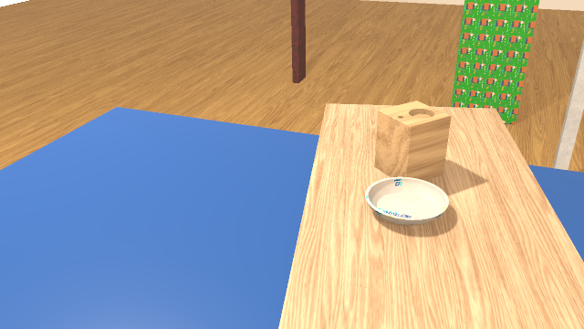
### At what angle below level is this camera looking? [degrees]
28

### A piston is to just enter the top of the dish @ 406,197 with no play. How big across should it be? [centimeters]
8.3

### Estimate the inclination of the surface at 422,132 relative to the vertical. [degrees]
0

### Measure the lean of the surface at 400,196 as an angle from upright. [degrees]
89

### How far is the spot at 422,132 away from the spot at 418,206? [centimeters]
8.6

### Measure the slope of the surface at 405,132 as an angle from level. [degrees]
89

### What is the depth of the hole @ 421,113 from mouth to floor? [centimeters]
0.7

